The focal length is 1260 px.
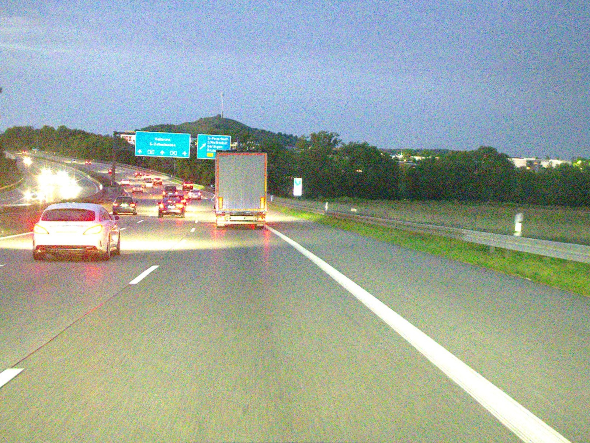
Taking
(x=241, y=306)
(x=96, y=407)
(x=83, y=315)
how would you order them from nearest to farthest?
(x=96, y=407), (x=83, y=315), (x=241, y=306)

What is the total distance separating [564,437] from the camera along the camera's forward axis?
8142 millimetres

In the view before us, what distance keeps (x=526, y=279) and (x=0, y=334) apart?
42.2 feet

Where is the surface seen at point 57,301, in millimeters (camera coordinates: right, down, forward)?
(-3400, 1140, 18035)

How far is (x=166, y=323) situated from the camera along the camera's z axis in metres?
15.2

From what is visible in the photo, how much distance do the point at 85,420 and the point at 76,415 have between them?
17 cm

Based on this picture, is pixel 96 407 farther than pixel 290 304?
No

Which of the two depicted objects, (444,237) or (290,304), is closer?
(290,304)

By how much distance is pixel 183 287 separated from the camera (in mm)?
21245

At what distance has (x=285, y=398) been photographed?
379 inches

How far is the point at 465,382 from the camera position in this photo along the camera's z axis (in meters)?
10.5

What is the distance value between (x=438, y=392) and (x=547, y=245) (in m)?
16.9

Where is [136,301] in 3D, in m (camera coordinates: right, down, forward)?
(-2.31, 1.16, 18.43)

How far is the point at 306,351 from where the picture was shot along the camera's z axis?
12.7 metres

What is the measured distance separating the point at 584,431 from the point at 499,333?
6130mm

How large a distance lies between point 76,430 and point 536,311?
1039 cm

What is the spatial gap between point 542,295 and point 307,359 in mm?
8703

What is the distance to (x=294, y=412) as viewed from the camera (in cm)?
903

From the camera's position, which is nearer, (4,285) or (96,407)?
(96,407)

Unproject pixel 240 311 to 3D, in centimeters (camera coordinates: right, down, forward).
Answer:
(-73, 120, 1700)

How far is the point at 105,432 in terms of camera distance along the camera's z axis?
819 cm

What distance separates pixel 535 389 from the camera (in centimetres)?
1026

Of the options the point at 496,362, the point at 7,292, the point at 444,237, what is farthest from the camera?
the point at 444,237
